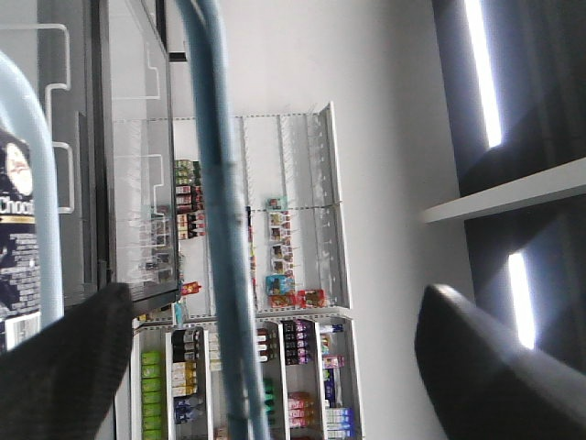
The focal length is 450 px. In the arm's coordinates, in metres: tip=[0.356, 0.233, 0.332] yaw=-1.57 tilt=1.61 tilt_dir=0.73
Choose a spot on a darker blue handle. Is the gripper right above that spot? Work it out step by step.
Darker blue handle: at (220, 230)
Spot straight below the gripper: left of the picture
Gap right in the picture ~ -0.016 m, ignoring height (the point only appears right of the landing spot because of the viewpoint)
Gap up in the picture ~ -0.024 m
Picture right, in the arm's axes = (cos(yaw), sin(yaw)) = (cos(-1.57), sin(-1.57)) = (0.001, -1.000)
Picture up, in the arm's axes = (-sin(yaw), cos(yaw)) = (1.000, 0.001)
Move = gap right * picture right + gap up * picture up = -0.016 * (0.001, -1.000) + (-0.024) * (1.000, 0.001) = (-0.024, 0.016) m
Target = tip + move = (0.356, 0.233) + (-0.024, 0.016) = (0.332, 0.249) m
Distance to move = sqrt((-0.024)**2 + 0.016**2) = 0.029 m
Lined up (within 0.02 m)? 0.029 >= 0.02, so no
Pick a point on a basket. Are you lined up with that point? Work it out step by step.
Basket: at (47, 230)
Spot straight below the gripper: left of the picture
Gap right in the picture ~ -0.059 m, ignoring height (the point only appears right of the landing spot because of the viewpoint)
Gap up in the picture ~ 0.105 m
Picture right, in the arm's axes = (cos(yaw), sin(yaw)) = (cos(-1.57), sin(-1.57)) = (0.001, -1.000)
Picture up, in the arm's axes = (-sin(yaw), cos(yaw)) = (1.000, 0.001)
Move = gap right * picture right + gap up * picture up = -0.059 * (0.001, -1.000) + 0.105 * (1.000, 0.001) = (0.105, 0.059) m
Target = tip + move = (0.356, 0.233) + (0.105, 0.059) = (0.461, 0.292) m
Distance to move = sqrt(0.105**2 + 0.059**2) = 0.120 m
Lined up (within 0.02 m)? 0.120 >= 0.02, so no
